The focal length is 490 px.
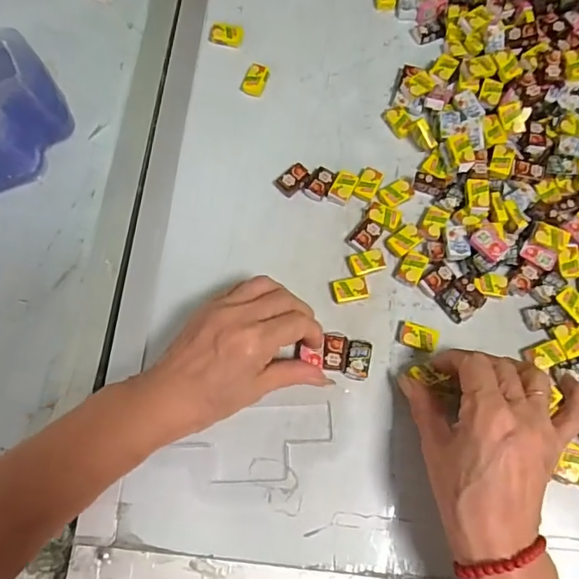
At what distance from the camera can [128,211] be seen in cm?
39.8

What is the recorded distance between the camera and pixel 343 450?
34.4 cm

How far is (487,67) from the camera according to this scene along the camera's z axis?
41.1 centimetres

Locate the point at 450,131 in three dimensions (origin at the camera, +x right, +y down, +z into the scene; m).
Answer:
(0.131, -0.129, 0.400)

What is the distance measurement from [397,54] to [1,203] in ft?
1.19

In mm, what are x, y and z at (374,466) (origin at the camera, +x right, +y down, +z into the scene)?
(59, 123, 341)

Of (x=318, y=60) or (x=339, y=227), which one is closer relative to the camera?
(x=339, y=227)

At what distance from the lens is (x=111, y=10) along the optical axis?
463 millimetres

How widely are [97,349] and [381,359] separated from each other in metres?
0.21

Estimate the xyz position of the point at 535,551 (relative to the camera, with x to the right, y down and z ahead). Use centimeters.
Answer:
(13.3, 14.1, 26.6)

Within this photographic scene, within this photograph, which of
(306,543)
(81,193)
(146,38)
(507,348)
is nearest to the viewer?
(306,543)

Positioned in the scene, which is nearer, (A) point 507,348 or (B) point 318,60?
(A) point 507,348

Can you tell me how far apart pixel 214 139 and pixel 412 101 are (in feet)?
0.56

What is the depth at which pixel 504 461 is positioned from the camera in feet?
0.89

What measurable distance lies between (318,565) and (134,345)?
197 mm

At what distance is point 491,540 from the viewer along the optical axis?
0.26 m

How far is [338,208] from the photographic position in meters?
0.40

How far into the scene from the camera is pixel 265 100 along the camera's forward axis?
428mm

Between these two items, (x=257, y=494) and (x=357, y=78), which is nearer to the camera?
(x=257, y=494)

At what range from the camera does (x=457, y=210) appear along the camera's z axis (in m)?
0.39

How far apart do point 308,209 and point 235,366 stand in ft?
0.53

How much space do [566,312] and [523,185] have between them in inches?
4.20

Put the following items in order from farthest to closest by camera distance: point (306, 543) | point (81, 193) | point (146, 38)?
point (146, 38) > point (81, 193) > point (306, 543)
